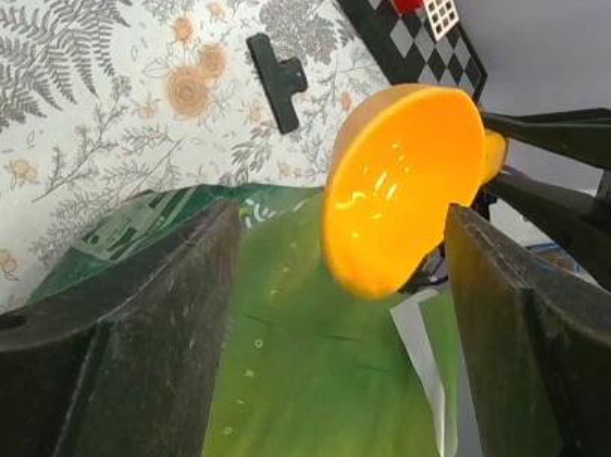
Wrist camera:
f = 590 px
Prompt: gripper pushed 3 centimetres where it points... still short of the yellow scoop? Write 1 for yes and 0 for no.
Response: 1

Prompt: Robot, how far are your fingertips from the green bag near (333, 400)? A rough figure will do.
Response: The green bag is 14 centimetres away.

Prompt: Would you say the yellow scoop is left or right of the gripper?
Response: Right for the yellow scoop.

